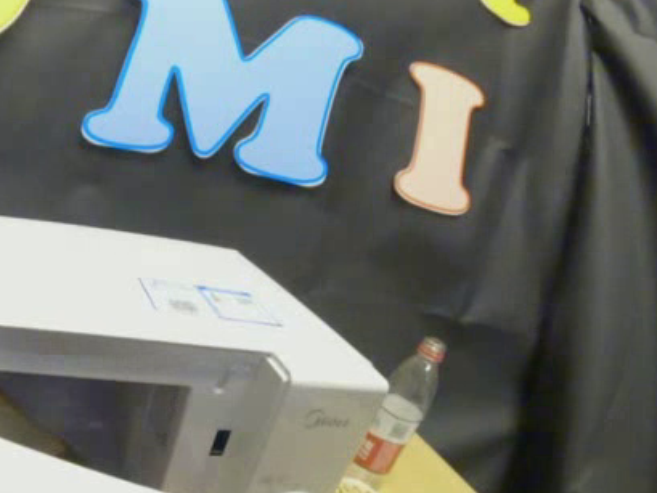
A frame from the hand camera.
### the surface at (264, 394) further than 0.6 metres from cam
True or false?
false

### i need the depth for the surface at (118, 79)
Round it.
0.61 metres

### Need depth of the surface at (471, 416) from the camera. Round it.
1.00 metres

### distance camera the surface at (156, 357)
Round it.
0.27 metres

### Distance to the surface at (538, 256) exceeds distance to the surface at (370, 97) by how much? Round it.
0.21 metres

